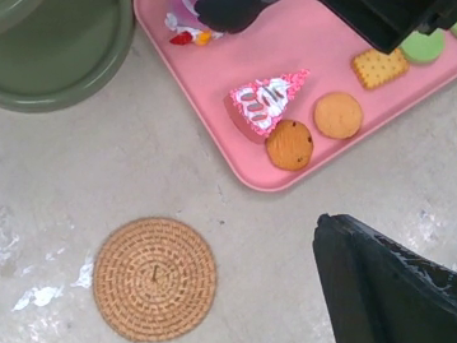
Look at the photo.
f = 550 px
Operator: Which half of the picture (left or right) would you mask so that the part of the pink tray located at (298, 40) stays visible?
Robot: Left
Operator: Poking the woven coaster located at (155, 277) so it moves toward the image's vertical centre line: left or right side?
Robot: Left
